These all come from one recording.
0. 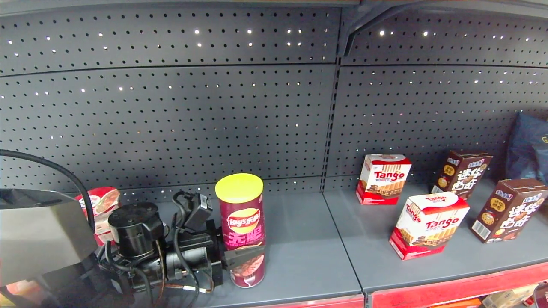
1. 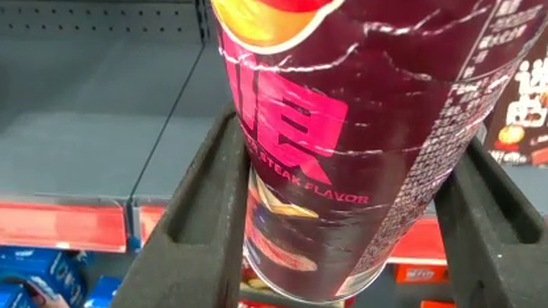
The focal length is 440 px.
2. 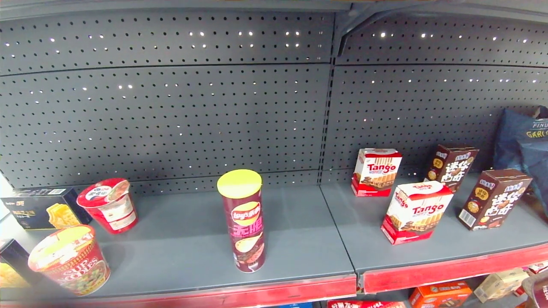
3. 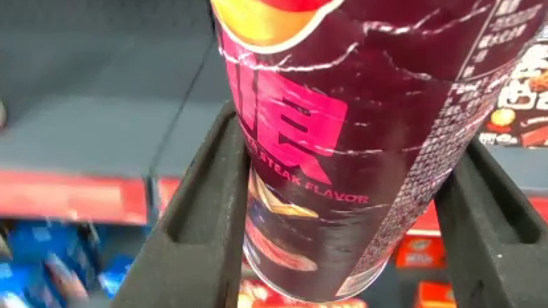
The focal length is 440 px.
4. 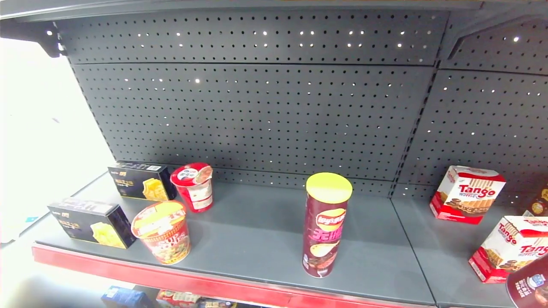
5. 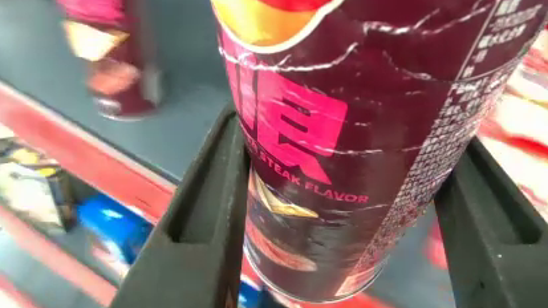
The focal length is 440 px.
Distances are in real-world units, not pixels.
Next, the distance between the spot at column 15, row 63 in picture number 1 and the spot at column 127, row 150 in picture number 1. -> about 254 mm
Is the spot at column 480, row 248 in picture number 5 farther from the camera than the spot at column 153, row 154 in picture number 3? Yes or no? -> no
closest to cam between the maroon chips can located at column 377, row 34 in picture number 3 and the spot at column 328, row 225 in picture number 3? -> the maroon chips can located at column 377, row 34 in picture number 3
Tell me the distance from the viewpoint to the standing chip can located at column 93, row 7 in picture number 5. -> about 318 mm
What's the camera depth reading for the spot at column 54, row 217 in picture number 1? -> about 399 mm
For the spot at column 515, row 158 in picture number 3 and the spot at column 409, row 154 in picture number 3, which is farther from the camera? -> the spot at column 515, row 158 in picture number 3
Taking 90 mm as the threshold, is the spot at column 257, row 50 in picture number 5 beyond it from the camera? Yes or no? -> no
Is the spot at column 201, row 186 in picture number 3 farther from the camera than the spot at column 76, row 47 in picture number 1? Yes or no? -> no
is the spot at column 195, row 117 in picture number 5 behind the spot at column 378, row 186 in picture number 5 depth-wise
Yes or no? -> yes
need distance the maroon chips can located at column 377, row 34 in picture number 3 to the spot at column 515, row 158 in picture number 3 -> about 410 mm
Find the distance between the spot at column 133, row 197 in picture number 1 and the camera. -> about 404 mm
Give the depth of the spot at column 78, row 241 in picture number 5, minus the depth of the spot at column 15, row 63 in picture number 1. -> 117 mm
